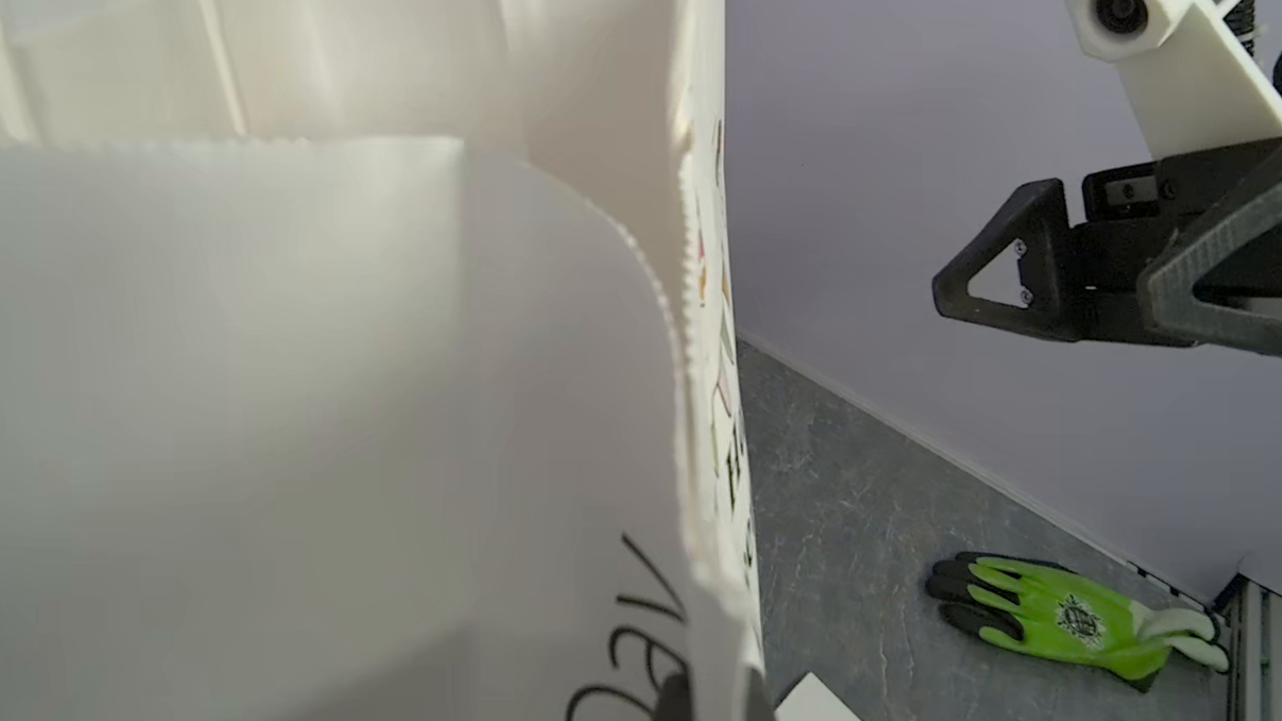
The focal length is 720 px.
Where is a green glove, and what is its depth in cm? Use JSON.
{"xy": [1035, 609], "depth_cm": 58.8}
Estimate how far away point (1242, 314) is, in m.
0.19
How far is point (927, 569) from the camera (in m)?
0.63
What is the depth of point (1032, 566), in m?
0.63
